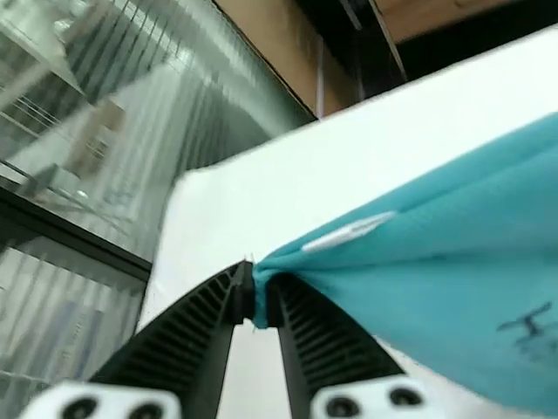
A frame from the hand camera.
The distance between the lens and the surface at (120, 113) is 85.0 centimeters.
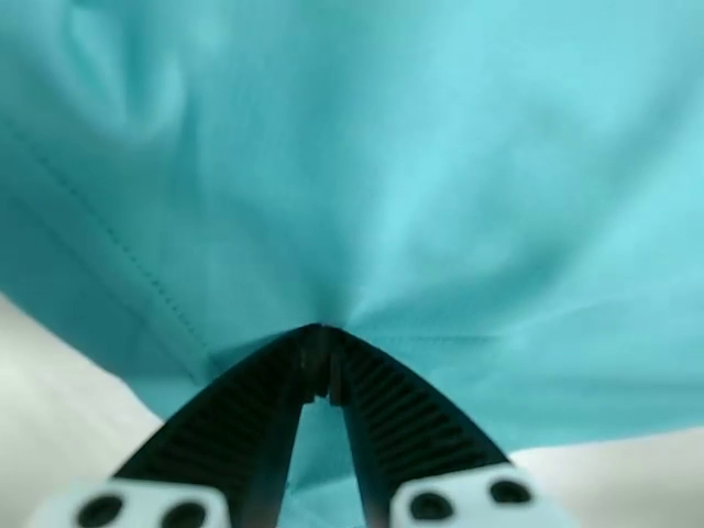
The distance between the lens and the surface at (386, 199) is 11.9 centimeters.
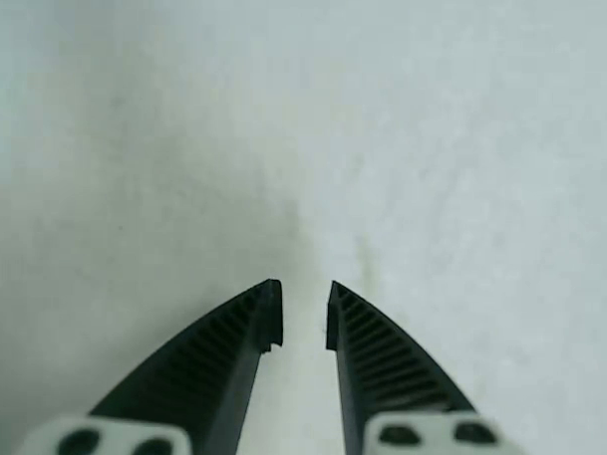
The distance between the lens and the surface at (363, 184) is 15.0 centimeters.
